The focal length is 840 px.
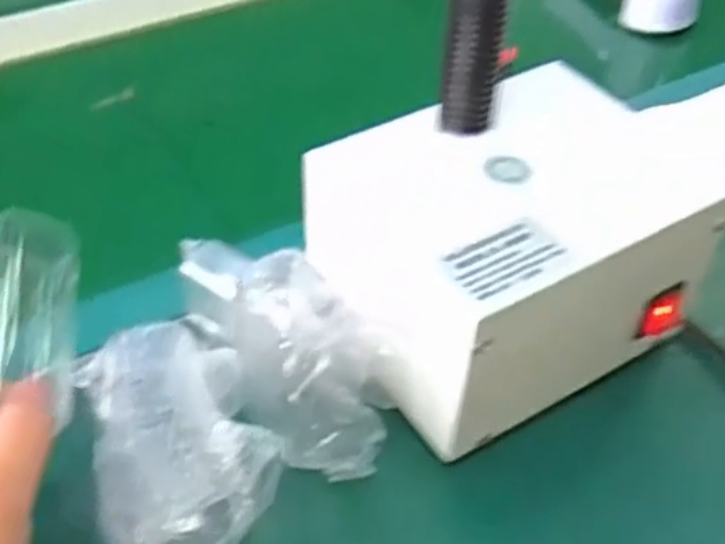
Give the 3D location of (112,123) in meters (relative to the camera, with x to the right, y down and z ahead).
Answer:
(-0.208, -0.124, 0.691)

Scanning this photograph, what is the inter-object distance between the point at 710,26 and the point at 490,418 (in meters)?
0.468

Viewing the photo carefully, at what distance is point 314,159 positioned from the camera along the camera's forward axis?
1.324ft

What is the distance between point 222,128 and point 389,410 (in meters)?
0.403

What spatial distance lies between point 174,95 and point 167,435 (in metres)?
0.412

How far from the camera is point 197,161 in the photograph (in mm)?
731

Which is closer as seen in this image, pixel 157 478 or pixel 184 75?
pixel 157 478

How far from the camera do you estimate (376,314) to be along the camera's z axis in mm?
386

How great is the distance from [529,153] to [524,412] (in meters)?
0.126

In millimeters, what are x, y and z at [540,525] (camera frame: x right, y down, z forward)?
(82, 117, 392)

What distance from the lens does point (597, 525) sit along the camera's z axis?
39.0cm

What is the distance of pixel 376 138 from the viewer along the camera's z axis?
407 mm

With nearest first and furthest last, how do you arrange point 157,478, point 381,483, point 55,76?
point 157,478 → point 381,483 → point 55,76

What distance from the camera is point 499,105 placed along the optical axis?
1.411ft

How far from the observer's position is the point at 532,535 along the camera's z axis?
39.0cm

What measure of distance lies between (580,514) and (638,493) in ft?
0.099

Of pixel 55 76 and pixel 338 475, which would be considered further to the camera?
pixel 55 76

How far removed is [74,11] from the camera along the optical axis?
766mm

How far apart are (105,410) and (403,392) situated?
0.142m

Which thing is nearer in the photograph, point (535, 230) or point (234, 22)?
point (535, 230)

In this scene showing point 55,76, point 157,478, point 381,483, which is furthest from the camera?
point 55,76

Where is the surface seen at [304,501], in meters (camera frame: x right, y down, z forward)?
(-0.027, 0.104, 0.379)

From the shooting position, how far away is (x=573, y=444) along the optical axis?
41.7 cm
